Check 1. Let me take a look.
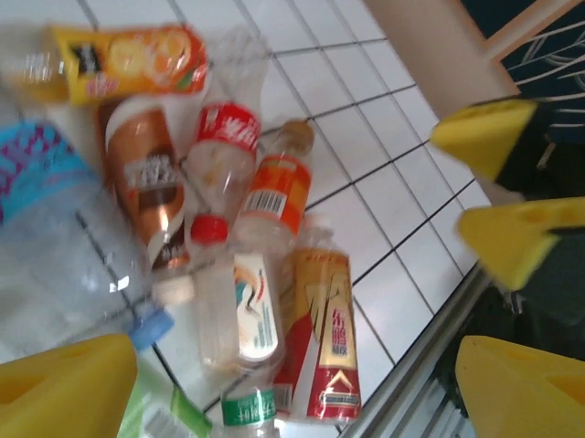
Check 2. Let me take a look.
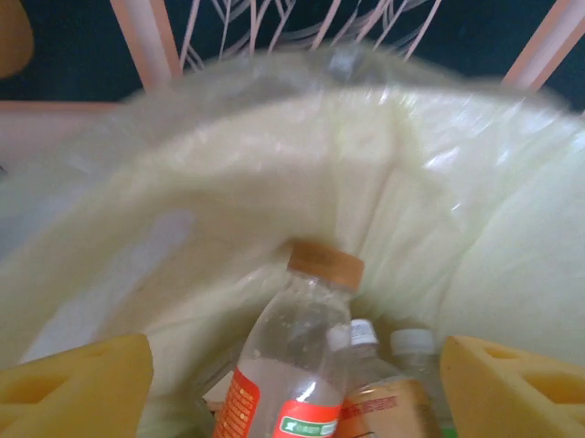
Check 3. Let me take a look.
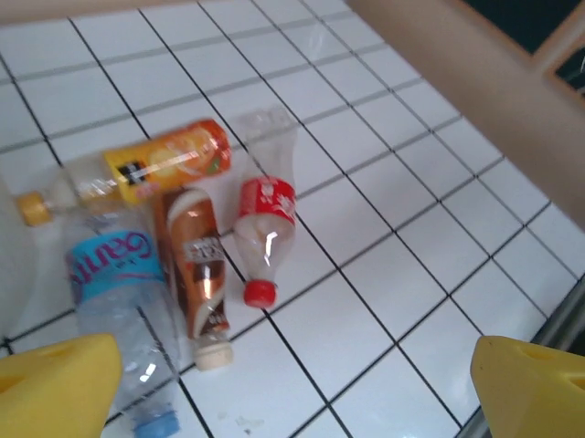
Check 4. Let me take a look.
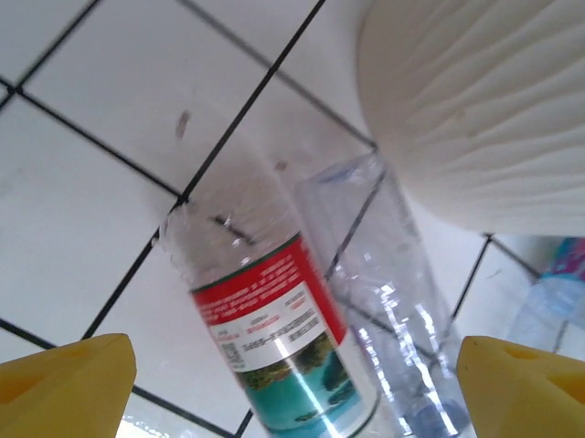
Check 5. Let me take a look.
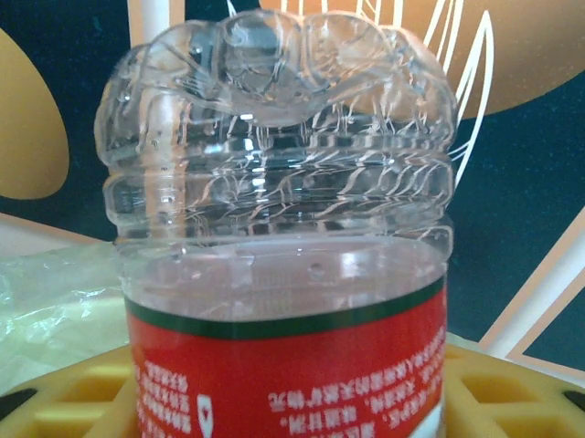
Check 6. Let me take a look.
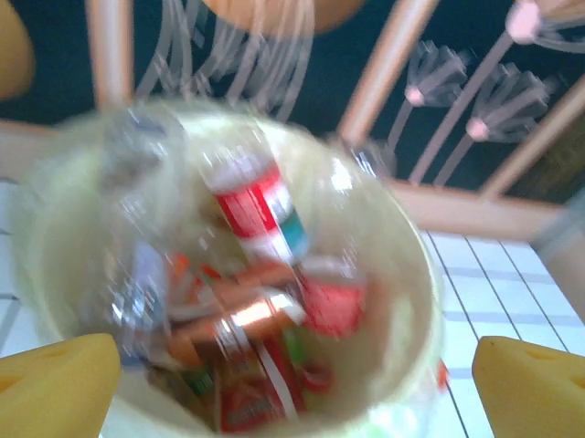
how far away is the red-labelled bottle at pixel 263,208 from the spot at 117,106 13 inches
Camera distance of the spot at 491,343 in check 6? 3 inches
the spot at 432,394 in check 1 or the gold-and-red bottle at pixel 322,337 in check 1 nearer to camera the gold-and-red bottle at pixel 322,337 in check 1
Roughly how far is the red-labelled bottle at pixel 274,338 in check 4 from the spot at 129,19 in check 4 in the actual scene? 8 inches
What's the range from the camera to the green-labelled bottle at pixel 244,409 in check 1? 10 inches
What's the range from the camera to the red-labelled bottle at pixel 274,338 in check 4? 6 inches
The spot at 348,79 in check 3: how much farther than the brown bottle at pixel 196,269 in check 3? 11 inches
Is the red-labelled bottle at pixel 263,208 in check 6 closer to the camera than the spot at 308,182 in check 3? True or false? true
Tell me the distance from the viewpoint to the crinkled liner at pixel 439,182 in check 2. 6 inches
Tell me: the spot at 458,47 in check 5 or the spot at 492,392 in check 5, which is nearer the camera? the spot at 492,392 in check 5
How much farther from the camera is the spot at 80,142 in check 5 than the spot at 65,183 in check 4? 5 inches
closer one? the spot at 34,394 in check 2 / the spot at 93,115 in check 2 the spot at 34,394 in check 2
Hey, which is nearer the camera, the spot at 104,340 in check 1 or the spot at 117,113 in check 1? the spot at 104,340 in check 1
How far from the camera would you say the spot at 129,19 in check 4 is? 8 inches
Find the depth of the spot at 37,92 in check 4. 7 inches
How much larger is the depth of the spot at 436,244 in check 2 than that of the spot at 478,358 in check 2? 4 inches
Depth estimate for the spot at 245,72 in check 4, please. 9 inches
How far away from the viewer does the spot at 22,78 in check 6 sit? 18 inches
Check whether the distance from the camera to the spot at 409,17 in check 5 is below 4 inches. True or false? false
